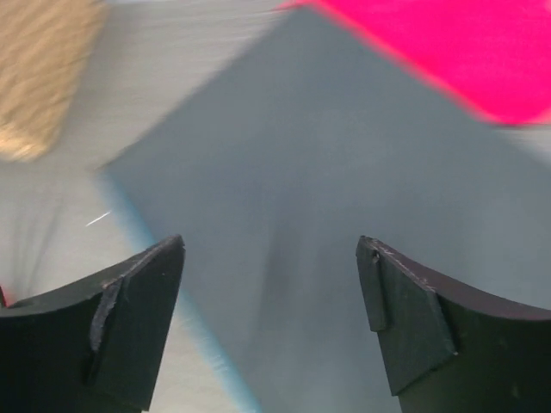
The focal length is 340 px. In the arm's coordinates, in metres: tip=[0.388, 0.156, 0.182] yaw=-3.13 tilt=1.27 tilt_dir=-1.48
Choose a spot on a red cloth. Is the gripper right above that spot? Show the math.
Red cloth: at (483, 51)
Going straight down, the gripper lands at: (311, 286)
Error right in the picture ~ 0.169 m
Error up in the picture ~ 0.215 m
Picture right, in the arm's axes = (cos(yaw), sin(yaw)) = (cos(-3.13), sin(-3.13)) = (-1.000, -0.012)
Picture up, in the arm's axes = (-sin(yaw), cos(yaw)) = (0.012, -1.000)
Move = error right * picture right + error up * picture up = 0.169 * (-1.000, -0.012) + 0.215 * (0.012, -1.000) = (-0.166, -0.217) m
Goal = tip + move = (0.388, 0.156) + (-0.166, -0.217) = (0.222, -0.061) m
Distance to move = sqrt((-0.166)**2 + (-0.217)**2) = 0.273 m
Lined up (within 0.02 m)? 0.273 >= 0.02, so no
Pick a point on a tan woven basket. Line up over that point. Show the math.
Tan woven basket: at (46, 34)
Going straight down, the gripper lands at: (311, 286)
Error right in the picture ~ -0.310 m
Error up in the picture ~ 0.307 m
Picture right, in the arm's axes = (cos(yaw), sin(yaw)) = (cos(-3.13), sin(-3.13)) = (-1.000, -0.012)
Picture up, in the arm's axes = (-sin(yaw), cos(yaw)) = (0.012, -1.000)
Move = error right * picture right + error up * picture up = -0.310 * (-1.000, -0.012) + 0.307 * (0.012, -1.000) = (0.314, -0.303) m
Goal = tip + move = (0.388, 0.156) + (0.314, -0.303) = (0.702, -0.147) m
Distance to move = sqrt(0.314**2 + (-0.303)**2) = 0.436 m
Lined up already (within 0.02 m)? 0.436 >= 0.02, so no
